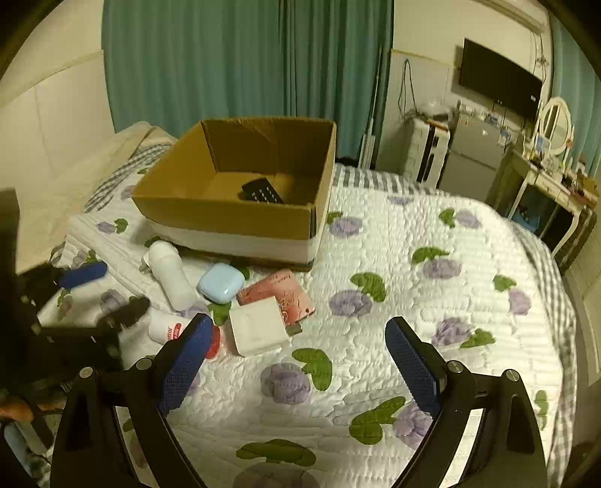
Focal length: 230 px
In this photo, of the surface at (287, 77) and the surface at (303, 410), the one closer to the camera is the surface at (303, 410).
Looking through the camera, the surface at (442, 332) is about 18 centimetres away.
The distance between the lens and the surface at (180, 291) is 24 centimetres.
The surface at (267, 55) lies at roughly 135 centimetres from the camera.
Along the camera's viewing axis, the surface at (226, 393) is 18 centimetres out.
